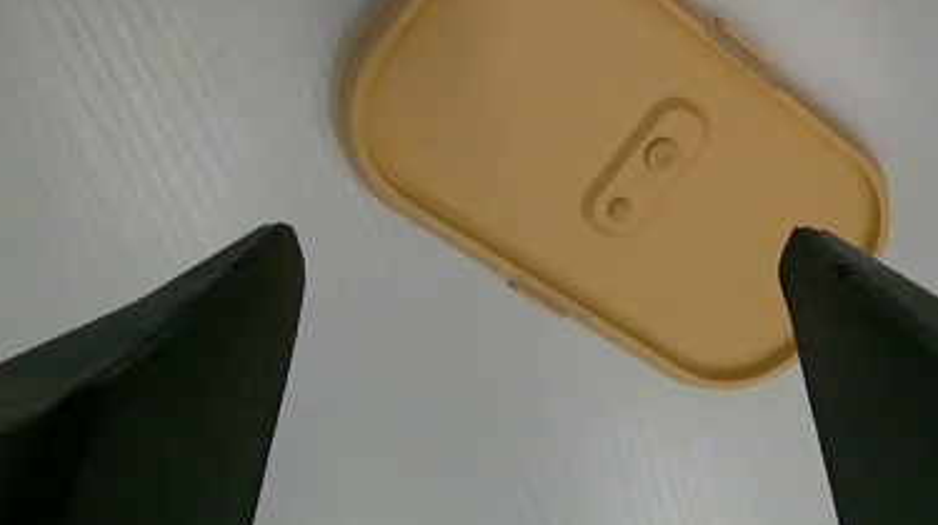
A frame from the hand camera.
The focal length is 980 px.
Q1. Lateral offset, tool tip to the flat oval lid located at x=609, y=168 (centimeters)?
A1. 1.6 centimetres to the right.

Q2. How deep is the flat oval lid located at x=609, y=168 relative to the fingertips, in the gripper's pointing direction (centimeters)?
A2. 10.1 centimetres.

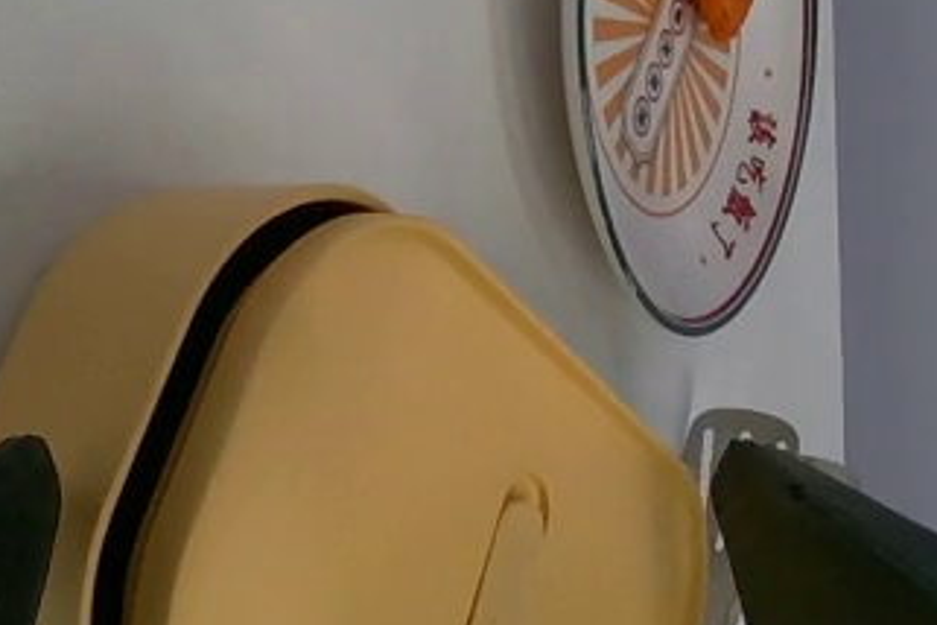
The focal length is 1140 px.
Q3. Lateral offset, tool tip to the patterned plate located at x=696, y=48 (centimeters)?
A3. 10.1 centimetres to the right.

Q4. How deep is the patterned plate located at x=696, y=48 relative to the fingertips, in the gripper's pointing direction (centimeters)?
A4. 24.8 centimetres.

